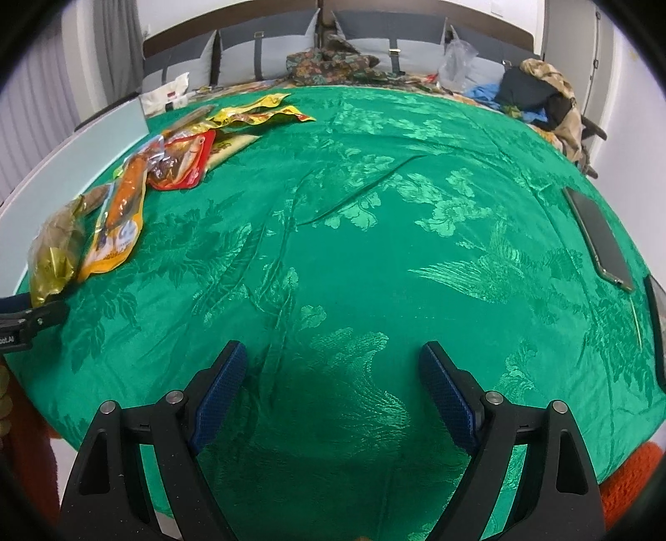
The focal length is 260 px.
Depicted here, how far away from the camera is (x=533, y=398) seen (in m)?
0.093

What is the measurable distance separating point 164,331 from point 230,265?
0.059 metres

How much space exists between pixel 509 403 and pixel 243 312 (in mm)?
130

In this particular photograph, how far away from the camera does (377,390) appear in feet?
0.351

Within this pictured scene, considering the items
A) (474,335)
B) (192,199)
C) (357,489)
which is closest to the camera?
(357,489)

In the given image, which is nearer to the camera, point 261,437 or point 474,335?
point 261,437

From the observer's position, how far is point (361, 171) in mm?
220

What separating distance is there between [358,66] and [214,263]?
1023mm

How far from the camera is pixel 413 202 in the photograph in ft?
0.621

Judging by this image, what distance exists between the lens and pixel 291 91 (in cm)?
47.1

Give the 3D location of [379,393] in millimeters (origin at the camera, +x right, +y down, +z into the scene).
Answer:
(23, 53, 106)

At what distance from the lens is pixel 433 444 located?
0.089m

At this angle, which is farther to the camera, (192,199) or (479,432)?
(192,199)

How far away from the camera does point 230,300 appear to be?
0.454 ft

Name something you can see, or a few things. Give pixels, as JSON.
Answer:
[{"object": "brown bag", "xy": [54, 249]}]

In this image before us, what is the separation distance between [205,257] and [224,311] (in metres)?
0.048

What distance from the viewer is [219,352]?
0.392ft

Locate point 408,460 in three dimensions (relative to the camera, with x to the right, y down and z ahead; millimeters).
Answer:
(34, 80, 86)
